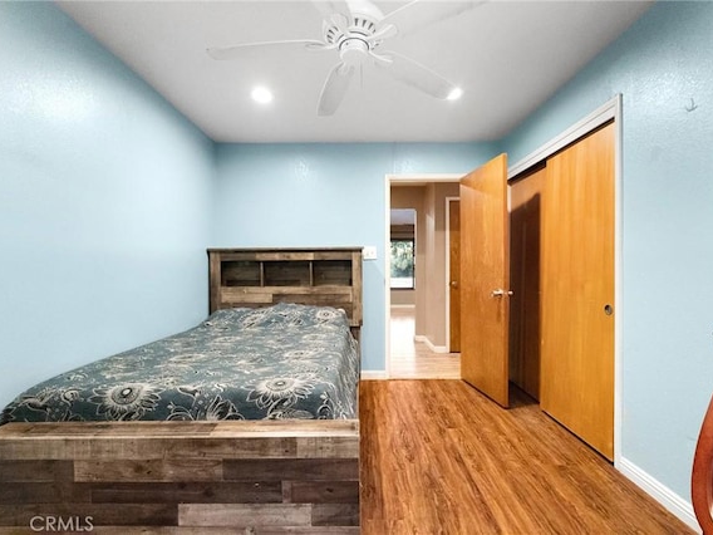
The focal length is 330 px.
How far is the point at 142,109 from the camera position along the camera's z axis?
2.13 meters

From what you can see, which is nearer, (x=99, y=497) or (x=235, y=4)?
(x=99, y=497)

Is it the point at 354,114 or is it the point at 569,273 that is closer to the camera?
the point at 569,273

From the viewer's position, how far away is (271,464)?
1.13 m

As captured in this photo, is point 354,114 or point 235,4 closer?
point 235,4

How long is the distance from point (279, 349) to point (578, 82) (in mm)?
2476

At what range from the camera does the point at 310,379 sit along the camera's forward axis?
4.41 feet

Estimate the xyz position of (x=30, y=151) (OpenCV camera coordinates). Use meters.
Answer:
(-1.39, -0.50, 1.41)

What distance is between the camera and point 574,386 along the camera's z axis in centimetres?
216

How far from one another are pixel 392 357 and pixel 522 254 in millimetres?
2020

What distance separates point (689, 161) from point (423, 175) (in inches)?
81.7

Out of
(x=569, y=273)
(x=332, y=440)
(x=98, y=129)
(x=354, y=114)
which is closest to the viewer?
(x=332, y=440)

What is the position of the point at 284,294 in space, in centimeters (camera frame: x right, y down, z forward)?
(-67, 25, 309)

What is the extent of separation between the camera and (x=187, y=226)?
270cm

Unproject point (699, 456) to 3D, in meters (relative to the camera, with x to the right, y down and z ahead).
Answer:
(0.78, 0.43, 0.75)

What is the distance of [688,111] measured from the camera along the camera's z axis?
55.3 inches

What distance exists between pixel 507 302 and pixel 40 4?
3167 millimetres

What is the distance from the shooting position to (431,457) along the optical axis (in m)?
1.89

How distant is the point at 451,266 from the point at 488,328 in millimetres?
1784

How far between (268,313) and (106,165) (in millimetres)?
1477

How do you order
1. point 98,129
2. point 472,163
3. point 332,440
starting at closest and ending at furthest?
point 332,440 < point 98,129 < point 472,163

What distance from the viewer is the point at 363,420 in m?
2.36

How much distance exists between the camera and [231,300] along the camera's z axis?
3.09m
